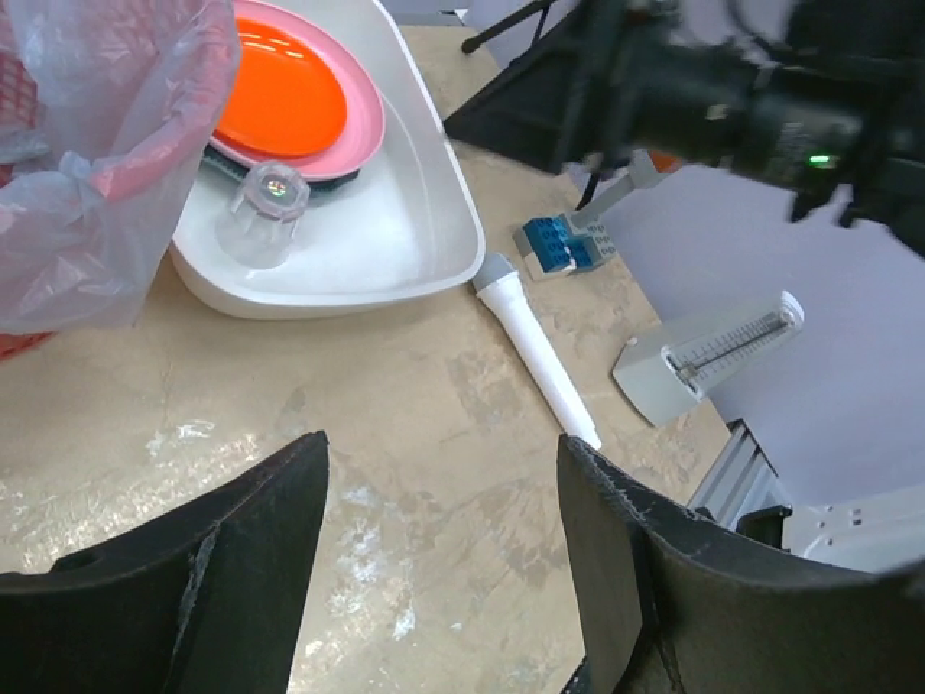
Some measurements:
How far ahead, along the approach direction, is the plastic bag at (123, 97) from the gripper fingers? Roughly 21.5 centimeters.
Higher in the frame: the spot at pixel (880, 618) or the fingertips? The fingertips.
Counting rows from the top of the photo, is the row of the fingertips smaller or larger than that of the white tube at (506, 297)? Larger.
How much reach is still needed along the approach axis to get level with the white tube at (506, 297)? Roughly 34.8 centimeters.
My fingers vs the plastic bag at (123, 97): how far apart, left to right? 17.3 centimeters left.
